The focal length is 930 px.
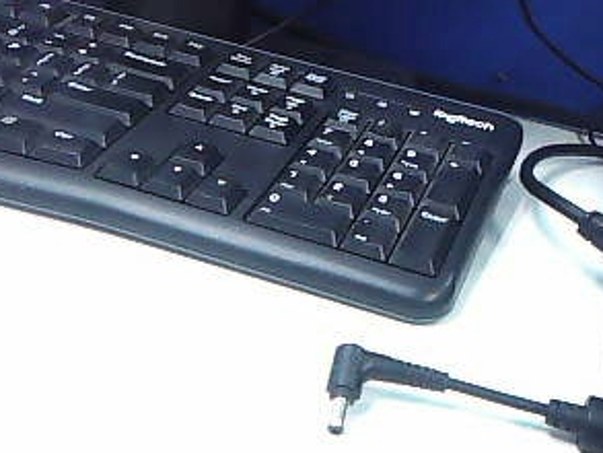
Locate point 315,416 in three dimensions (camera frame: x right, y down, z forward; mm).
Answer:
(4, 58, 287)

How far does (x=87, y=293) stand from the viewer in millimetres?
329

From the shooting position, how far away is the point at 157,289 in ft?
1.103

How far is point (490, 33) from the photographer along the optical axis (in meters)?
0.558

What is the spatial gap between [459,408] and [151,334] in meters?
0.104

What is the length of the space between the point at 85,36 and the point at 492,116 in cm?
20.0

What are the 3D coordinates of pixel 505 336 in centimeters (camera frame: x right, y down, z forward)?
(7.4, 4.0, 33.8)

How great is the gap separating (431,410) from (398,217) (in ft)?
0.297

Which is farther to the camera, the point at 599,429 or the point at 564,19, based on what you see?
the point at 564,19

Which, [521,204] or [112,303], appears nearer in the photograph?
[112,303]

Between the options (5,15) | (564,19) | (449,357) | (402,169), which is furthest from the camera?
(564,19)

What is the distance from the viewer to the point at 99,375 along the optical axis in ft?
0.960

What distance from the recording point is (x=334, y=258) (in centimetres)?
34.1

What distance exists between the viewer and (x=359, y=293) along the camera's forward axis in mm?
336

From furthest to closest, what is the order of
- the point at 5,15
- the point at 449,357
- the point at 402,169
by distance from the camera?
the point at 5,15, the point at 402,169, the point at 449,357

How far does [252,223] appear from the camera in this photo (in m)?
0.351

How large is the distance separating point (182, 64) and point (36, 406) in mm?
208

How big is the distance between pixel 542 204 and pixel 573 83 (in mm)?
152

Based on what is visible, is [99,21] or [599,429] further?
[99,21]

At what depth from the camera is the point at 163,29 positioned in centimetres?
47.2

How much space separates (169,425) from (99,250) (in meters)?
0.098

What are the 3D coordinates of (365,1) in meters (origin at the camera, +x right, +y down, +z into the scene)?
(0.039, -0.139, 0.573)

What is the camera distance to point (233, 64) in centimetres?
44.7
